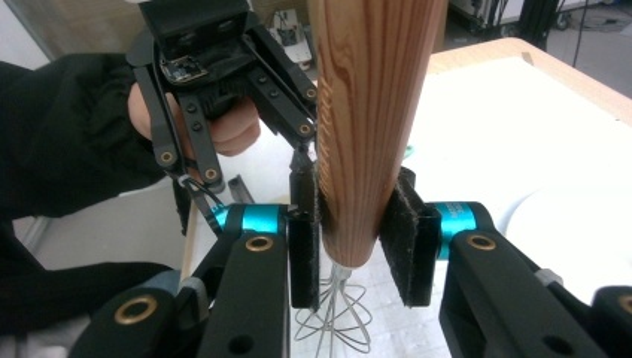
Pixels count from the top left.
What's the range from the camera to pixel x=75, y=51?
228.5 cm

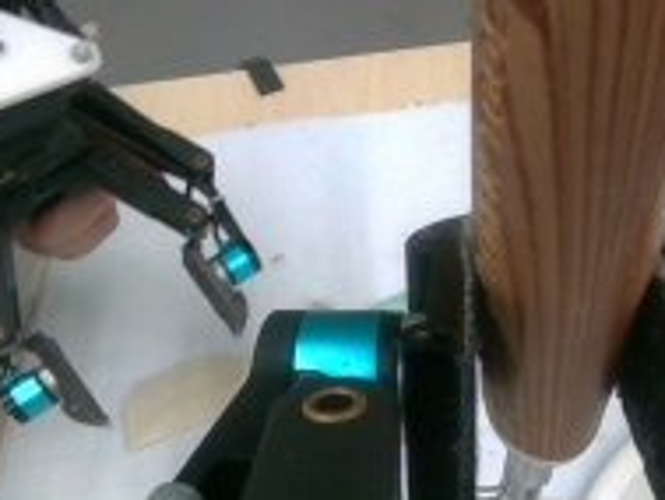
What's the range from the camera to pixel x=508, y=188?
7.3 cm

